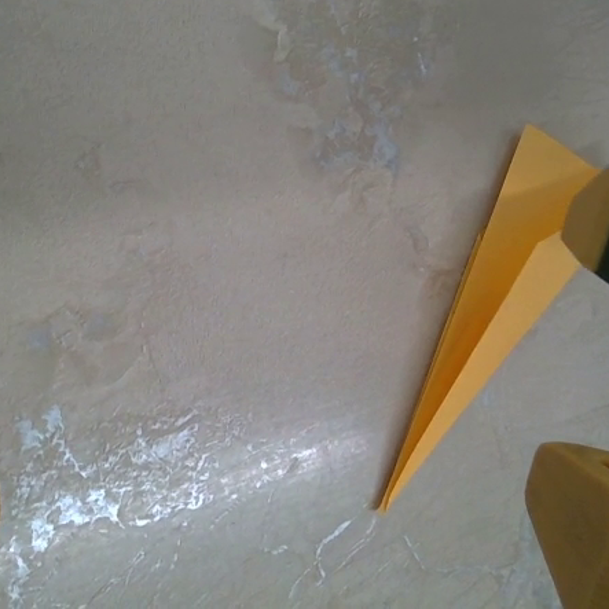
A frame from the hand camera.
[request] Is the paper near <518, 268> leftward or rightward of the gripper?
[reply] Right
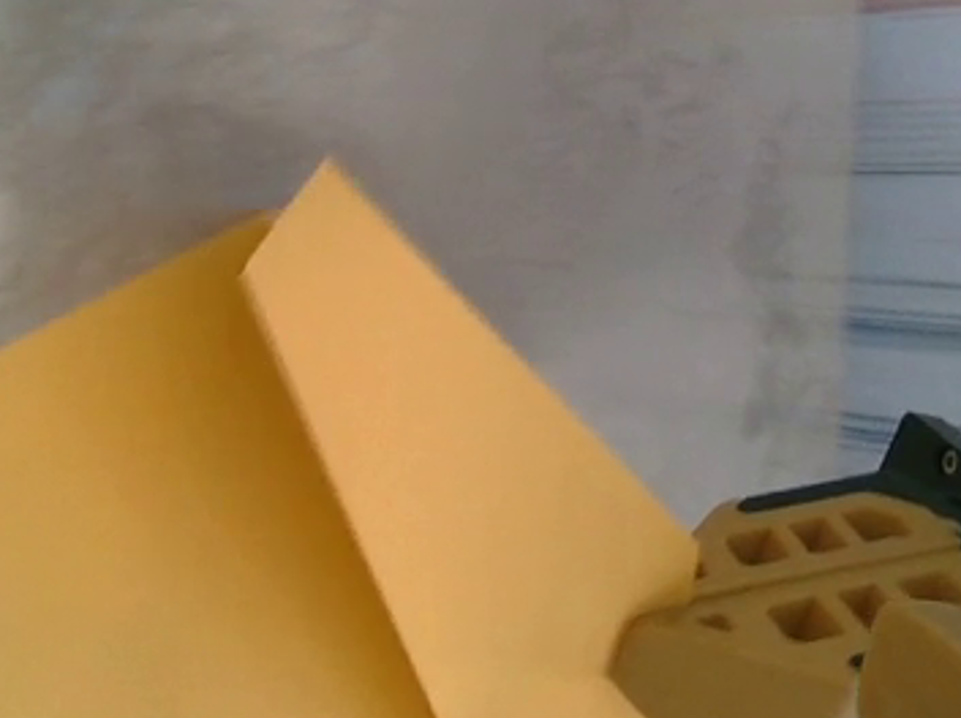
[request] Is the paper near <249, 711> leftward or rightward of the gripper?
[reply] Left
